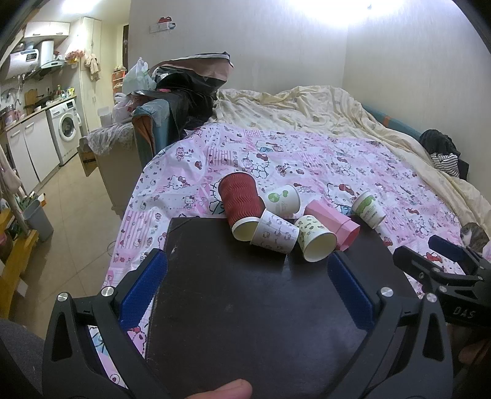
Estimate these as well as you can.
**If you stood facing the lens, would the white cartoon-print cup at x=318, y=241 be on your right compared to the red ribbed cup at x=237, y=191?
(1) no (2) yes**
1

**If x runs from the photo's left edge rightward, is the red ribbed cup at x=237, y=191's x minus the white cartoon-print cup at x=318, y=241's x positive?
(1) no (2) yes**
1

